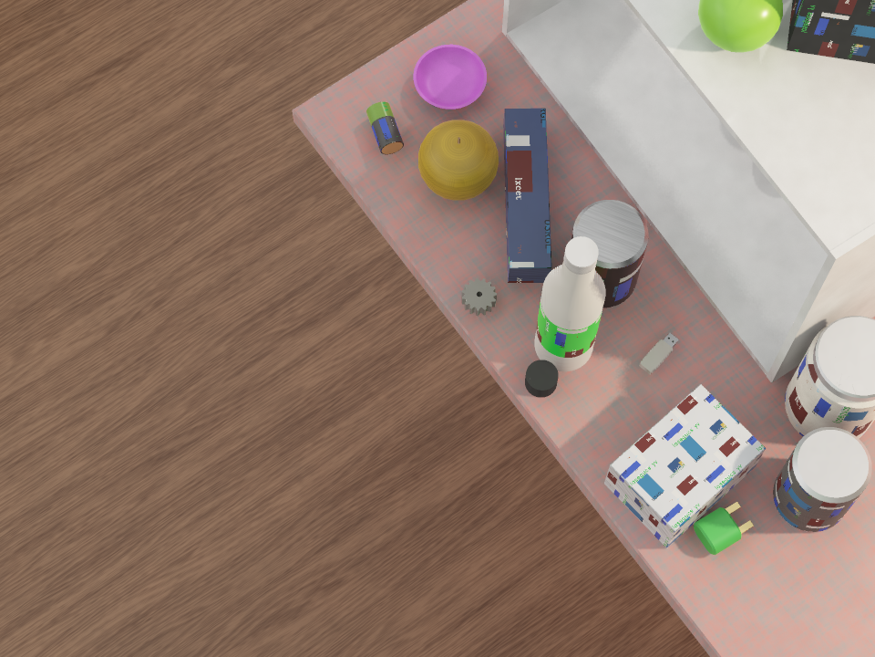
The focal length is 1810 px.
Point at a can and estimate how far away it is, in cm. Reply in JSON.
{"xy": [614, 245], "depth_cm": 175.8}
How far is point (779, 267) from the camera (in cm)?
186.1
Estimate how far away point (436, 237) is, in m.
1.88
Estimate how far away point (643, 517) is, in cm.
175.5
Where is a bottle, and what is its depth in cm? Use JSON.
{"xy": [571, 307], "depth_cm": 168.6}
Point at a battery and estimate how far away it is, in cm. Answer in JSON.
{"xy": [385, 128], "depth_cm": 189.9}
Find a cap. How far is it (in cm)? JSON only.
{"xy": [541, 379], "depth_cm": 180.1}
